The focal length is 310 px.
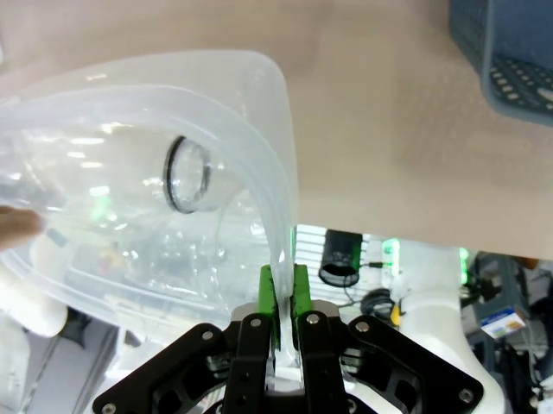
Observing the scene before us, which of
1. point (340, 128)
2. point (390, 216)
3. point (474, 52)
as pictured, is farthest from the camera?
point (390, 216)

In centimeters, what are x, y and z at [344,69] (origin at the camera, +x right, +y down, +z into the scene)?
(6.4, -13.7, 27.3)

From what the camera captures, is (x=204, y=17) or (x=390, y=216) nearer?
(x=204, y=17)

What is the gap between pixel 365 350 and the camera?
0.315 feet

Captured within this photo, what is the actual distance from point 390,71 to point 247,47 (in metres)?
0.140

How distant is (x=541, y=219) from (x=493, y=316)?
120.8 centimetres

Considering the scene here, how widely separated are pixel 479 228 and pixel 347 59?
0.918 ft

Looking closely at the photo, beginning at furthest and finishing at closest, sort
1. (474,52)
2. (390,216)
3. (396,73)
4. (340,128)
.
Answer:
(390,216) → (340,128) → (396,73) → (474,52)

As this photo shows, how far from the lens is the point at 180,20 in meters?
0.268

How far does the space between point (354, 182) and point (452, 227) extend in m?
0.150

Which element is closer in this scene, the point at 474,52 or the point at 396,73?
the point at 474,52

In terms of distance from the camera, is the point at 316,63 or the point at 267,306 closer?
the point at 267,306

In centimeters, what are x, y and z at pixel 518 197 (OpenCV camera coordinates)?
(30.2, -1.9, 31.0)

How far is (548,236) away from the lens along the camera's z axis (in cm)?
33.2

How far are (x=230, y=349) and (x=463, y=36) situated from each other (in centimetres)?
25.6

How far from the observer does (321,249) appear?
650 millimetres

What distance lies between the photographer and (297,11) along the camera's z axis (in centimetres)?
24.3

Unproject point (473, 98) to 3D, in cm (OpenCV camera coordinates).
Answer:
(19.4, -11.3, 25.3)

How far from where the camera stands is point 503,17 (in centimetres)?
18.5

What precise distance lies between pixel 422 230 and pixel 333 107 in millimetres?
207

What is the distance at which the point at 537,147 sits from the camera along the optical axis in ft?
0.851

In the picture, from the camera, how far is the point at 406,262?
522mm

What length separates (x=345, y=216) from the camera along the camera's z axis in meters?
0.404
